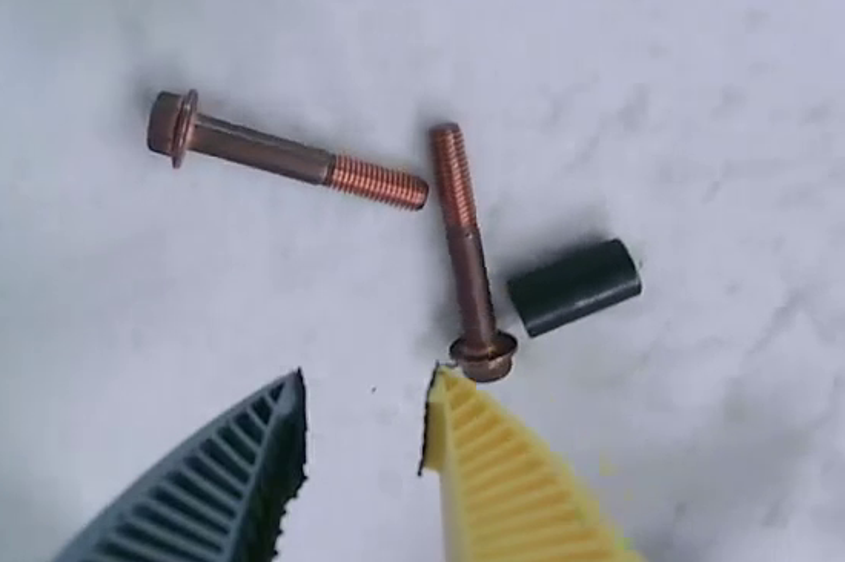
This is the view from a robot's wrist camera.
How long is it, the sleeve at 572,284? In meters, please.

0.034 m end to end.

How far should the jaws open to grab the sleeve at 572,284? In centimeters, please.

I'd say 1.9 cm.

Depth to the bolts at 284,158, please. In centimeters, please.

About 18.8 cm from the camera.

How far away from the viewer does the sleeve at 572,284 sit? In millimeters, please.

It's 195 mm away.

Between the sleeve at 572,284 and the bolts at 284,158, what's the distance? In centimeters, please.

Best guess: 8.7 cm.

